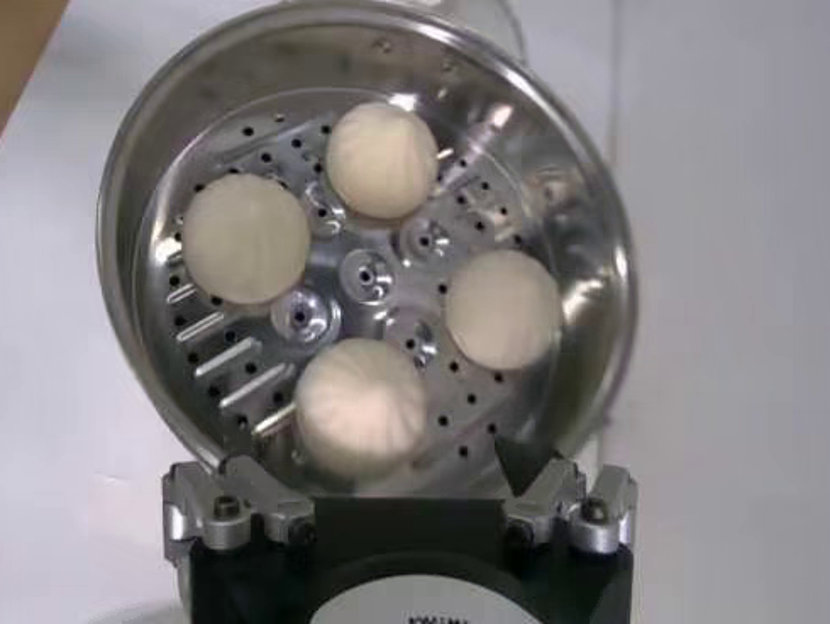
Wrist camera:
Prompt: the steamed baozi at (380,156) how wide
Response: About 70 mm

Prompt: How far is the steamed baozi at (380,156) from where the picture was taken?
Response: About 344 mm

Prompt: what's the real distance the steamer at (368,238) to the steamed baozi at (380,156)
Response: About 53 mm

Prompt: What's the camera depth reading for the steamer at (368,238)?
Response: About 370 mm

